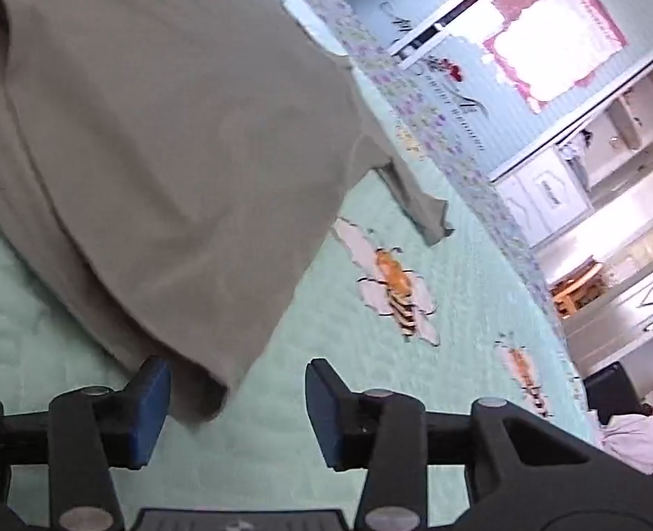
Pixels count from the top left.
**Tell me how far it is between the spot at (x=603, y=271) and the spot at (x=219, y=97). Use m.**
about 3.715m

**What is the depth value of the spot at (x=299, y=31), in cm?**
about 68.5cm

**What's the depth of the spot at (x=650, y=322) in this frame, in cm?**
about 235.4cm

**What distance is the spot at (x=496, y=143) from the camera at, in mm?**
about 2403mm

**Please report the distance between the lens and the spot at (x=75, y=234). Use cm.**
about 17.4cm

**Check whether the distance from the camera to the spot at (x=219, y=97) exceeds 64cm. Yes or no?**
no

